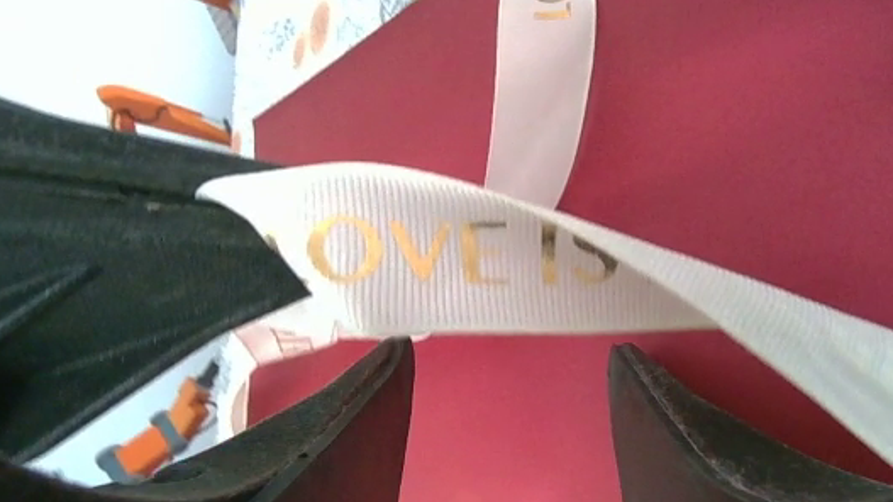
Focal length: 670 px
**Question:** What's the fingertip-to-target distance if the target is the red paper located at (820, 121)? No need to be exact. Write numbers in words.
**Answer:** seventy-nine millimetres

